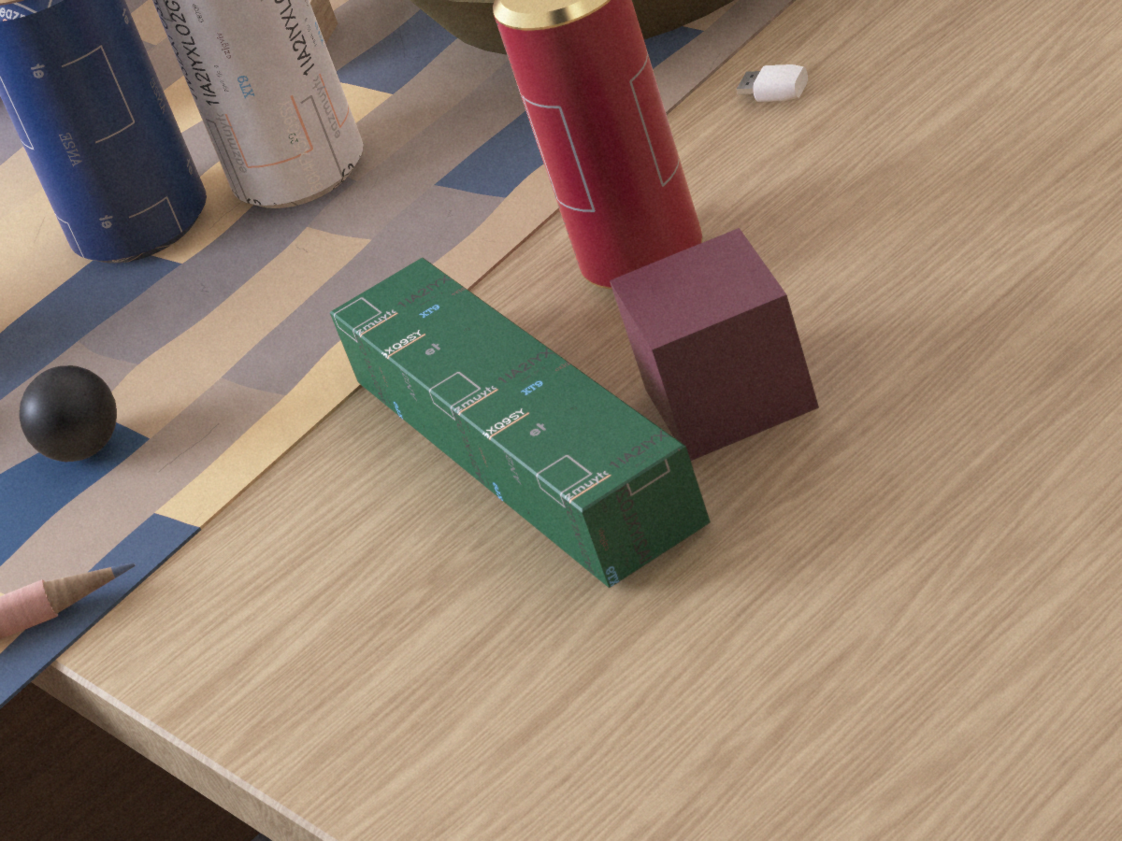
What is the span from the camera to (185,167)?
1282mm

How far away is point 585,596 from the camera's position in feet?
3.315

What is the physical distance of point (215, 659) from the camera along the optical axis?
1.042m

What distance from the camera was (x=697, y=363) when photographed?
103.4 centimetres

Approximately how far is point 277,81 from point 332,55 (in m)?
0.153

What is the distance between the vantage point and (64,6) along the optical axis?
1208 millimetres

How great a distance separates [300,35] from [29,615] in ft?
1.015

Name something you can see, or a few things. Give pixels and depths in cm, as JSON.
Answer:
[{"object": "box", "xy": [523, 421], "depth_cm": 103.7}, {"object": "ball", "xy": [67, 413], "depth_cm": 114.3}]

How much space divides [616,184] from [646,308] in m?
0.091

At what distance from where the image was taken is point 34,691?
2.033m

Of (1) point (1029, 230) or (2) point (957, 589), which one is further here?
(1) point (1029, 230)

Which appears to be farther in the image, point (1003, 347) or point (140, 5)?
point (140, 5)

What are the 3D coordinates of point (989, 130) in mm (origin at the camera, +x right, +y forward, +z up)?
(179, 1177, 121)

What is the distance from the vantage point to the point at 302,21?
1.245 m

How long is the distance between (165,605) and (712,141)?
0.329 meters

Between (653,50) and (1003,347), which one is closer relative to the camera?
(1003,347)

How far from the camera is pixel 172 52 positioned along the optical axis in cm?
144.4

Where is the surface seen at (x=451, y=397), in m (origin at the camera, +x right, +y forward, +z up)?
(-0.041, 1.062, 0.009)
